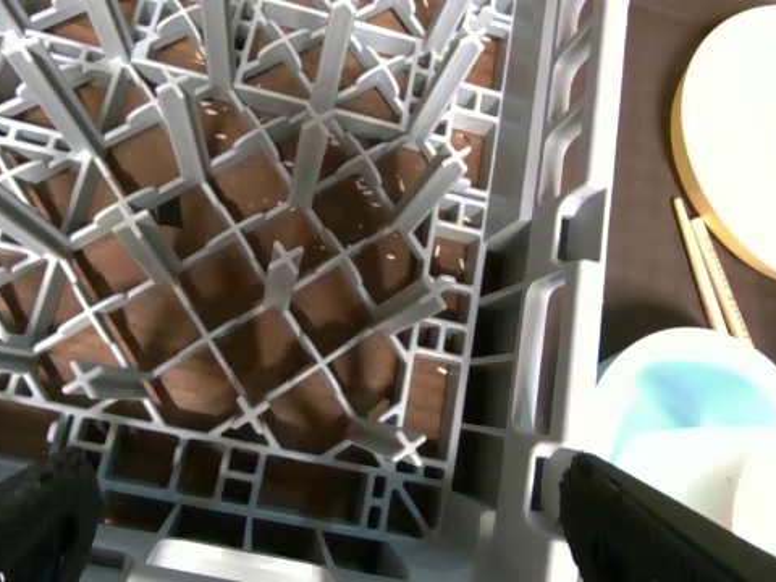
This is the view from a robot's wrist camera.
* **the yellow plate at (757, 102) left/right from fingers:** 26.1 cm to the right
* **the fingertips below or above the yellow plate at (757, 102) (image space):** below
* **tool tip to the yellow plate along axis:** 26.5 cm
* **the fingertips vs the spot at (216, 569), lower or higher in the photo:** higher
